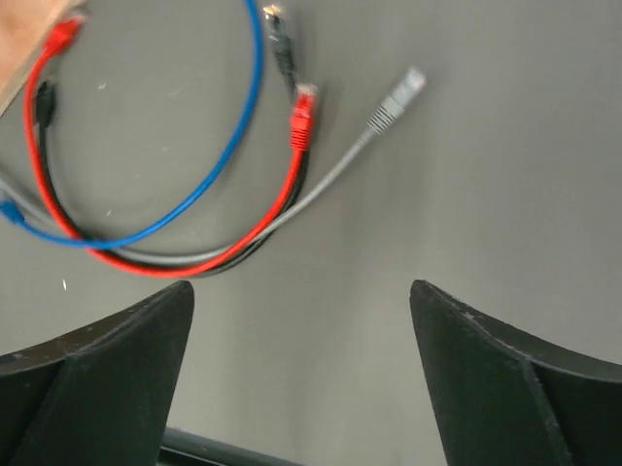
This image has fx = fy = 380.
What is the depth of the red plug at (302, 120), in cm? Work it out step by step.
Real size ≈ 4.5 cm
Edges: (299, 149), (306, 85)
Size in pixels = √((306 − 299)² + (149 − 85)²) = 64 px
Distance = focal length × real size / size in pixels = 380 × 4.5 / 64 = 26.7 cm
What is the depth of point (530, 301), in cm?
26.8
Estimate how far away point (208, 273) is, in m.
0.316
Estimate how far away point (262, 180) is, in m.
0.296
